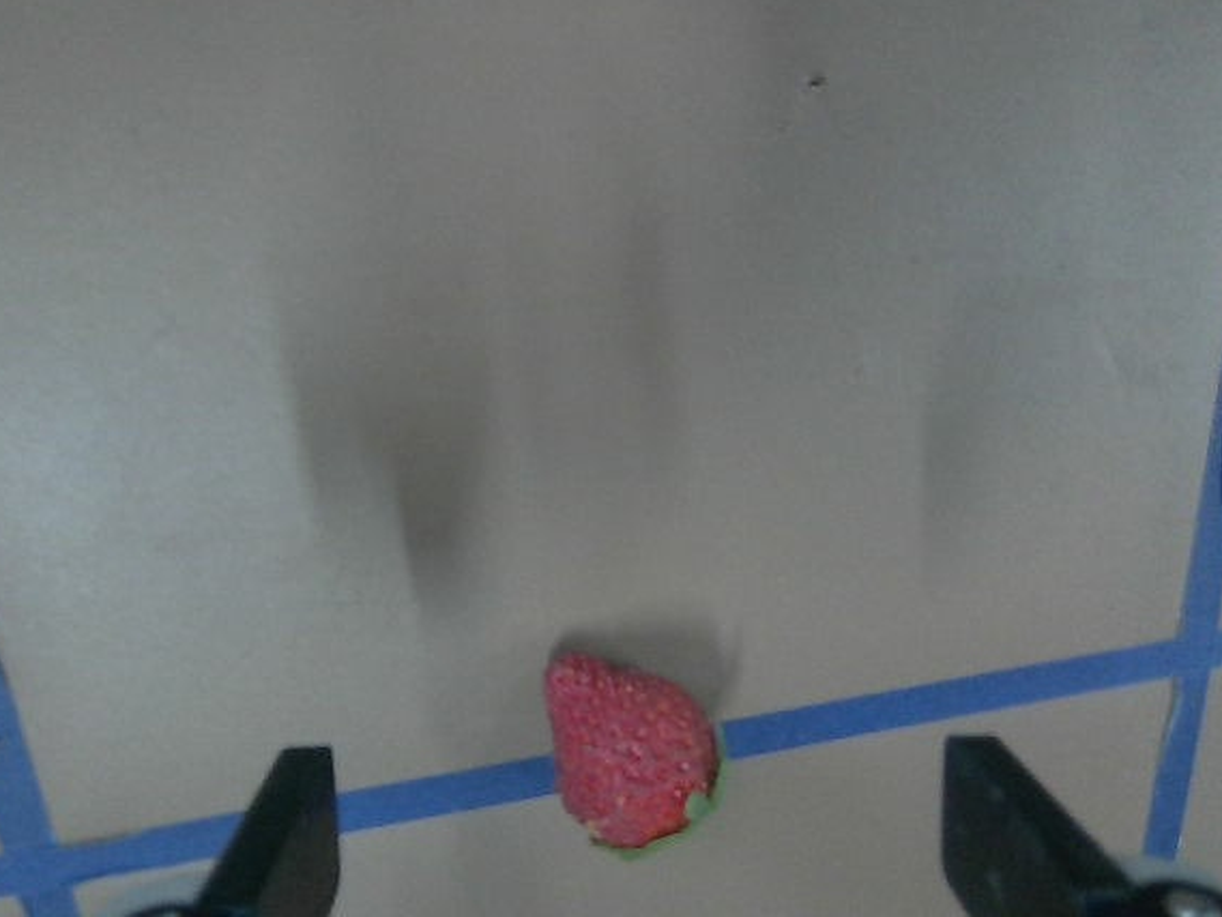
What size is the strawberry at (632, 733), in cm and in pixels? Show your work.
True span ≈ 3.1 cm
Edges: (623, 666), (649, 843)
Span in pixels = √((649 - 623)² + (843 - 666)²) = 179 px
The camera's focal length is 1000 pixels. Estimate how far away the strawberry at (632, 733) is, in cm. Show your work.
Distance from the camera = focal length · true span / span in pixels = 1000 · 3.1 / 179 = 17.3 cm
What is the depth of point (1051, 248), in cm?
18.7
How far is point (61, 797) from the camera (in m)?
0.19
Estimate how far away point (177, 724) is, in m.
0.19
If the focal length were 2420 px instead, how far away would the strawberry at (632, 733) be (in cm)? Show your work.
Distance from the camera = focal length · true span / span in pixels = 2420 · 3.1 / 179 = 41.9 cm
